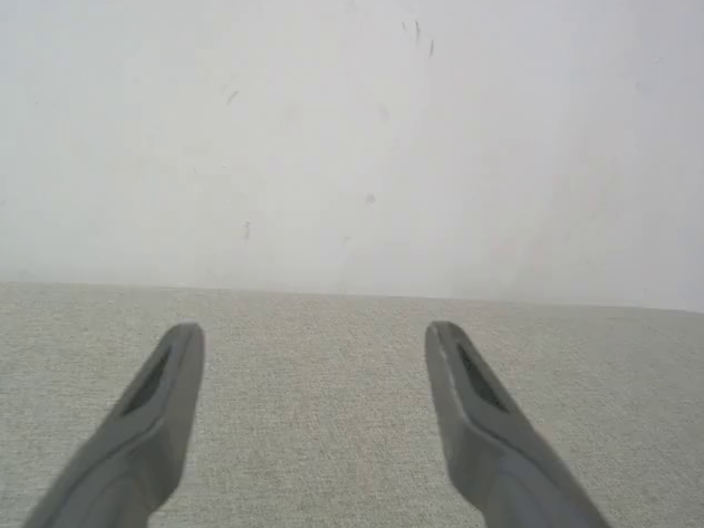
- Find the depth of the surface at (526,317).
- The surface at (526,317) sits 18.9 inches from the camera.
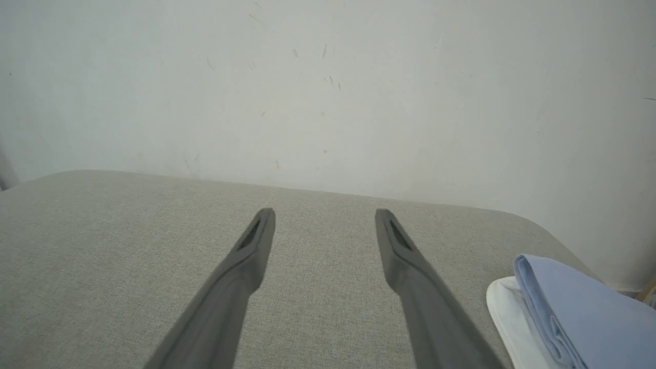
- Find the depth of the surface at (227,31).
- The surface at (227,31) sits 21.2 inches from the camera.
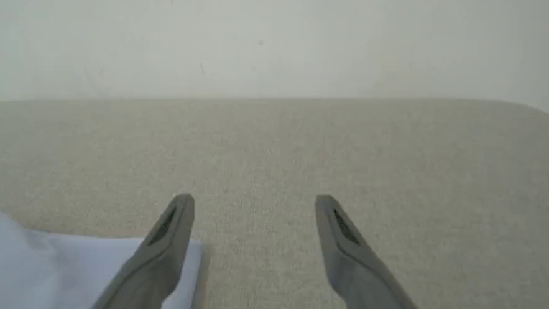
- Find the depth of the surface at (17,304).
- The surface at (17,304) sits 8.4 inches from the camera.
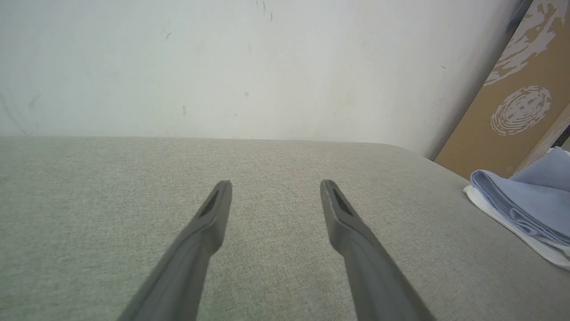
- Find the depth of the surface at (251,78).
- The surface at (251,78) sits 18.1 inches from the camera.
